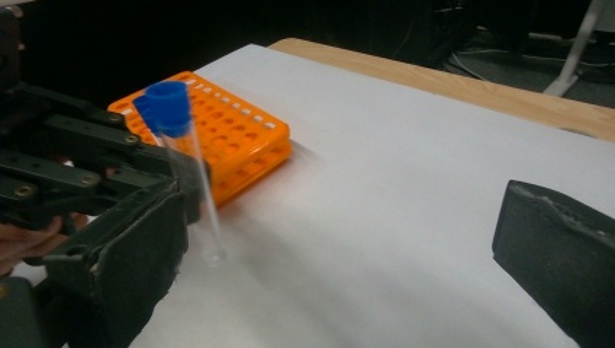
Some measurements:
Judge whether point x=324, y=161 lies more than 20 inches away from the camera. Nope.
Judge whether point x=19, y=210 lies more than 2.3 inches away from the camera. Yep.
Judge whether point x=65, y=132 lies more than 4 inches away from the camera. Yep.
Judge whether point x=77, y=47 lies more than 60 inches away from the camera. Nope.
Judge whether point x=147, y=205 lies more than 6 inches away from the camera. Nope.
Judge whether point x=269, y=18 lies more than 100 inches away from the camera. Nope.
the camera and point x=195, y=105 more than 9 inches apart? Yep.
